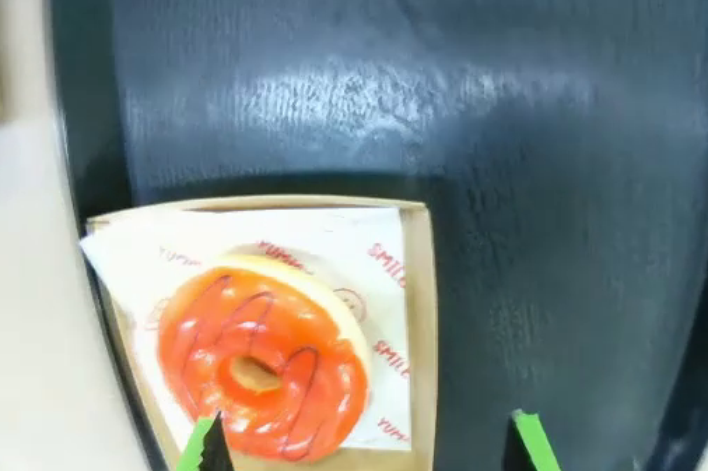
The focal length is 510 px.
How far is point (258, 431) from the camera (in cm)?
20.6
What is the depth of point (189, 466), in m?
0.12
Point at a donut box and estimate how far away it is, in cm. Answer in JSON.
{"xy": [424, 362], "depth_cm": 18.6}
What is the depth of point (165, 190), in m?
0.21
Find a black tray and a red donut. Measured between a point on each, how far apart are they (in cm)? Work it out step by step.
Black tray: at (579, 151), depth ≈ 17.2 cm
Red donut: at (315, 347), depth ≈ 18.6 cm
Difference in the image plane ≈ 12.2 cm
Depth difference = 18.6 - 17.2 = 1.4 cm
Straight-line distance = √(difference in the image plane² + depth difference²) = √(12.2² + 1.4²) = 12.3 cm
